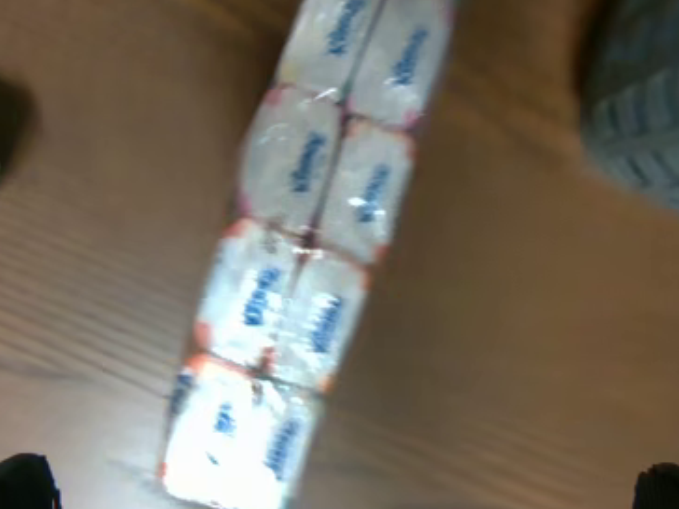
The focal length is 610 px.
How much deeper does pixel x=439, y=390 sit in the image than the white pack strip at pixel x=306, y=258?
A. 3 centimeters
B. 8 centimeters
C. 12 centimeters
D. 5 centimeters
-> B.
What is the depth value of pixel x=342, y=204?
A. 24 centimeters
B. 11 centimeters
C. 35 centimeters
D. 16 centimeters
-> A.
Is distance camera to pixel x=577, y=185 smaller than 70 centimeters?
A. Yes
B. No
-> A.
